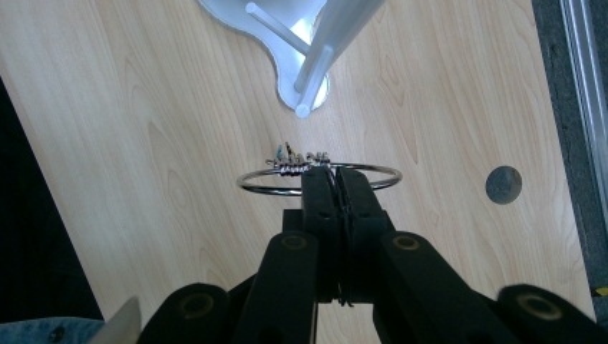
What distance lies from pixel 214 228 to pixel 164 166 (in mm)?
90

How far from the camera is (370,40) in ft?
1.173

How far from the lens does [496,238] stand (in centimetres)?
40.2

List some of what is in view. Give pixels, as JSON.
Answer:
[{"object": "thin silver ring", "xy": [258, 184]}]

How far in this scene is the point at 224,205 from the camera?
36.0 centimetres

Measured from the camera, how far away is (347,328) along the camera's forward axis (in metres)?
0.394

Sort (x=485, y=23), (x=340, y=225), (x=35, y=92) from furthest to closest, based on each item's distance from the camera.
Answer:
1. (x=485, y=23)
2. (x=35, y=92)
3. (x=340, y=225)

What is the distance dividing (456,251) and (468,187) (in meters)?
0.084

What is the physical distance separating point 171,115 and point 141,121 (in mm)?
33

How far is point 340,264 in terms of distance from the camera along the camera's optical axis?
0.084 m

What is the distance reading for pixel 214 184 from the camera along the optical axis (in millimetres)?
356

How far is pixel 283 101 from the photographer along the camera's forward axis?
34.9cm

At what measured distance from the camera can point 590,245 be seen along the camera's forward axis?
117.1cm

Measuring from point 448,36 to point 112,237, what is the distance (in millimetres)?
454

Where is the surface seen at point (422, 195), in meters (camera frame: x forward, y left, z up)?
(0.385, -0.148, -0.028)

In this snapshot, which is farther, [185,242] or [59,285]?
[59,285]

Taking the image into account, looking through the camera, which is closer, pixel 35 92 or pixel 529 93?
pixel 35 92

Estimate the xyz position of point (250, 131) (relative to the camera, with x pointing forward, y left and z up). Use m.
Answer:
(0.354, 0.060, 0.047)
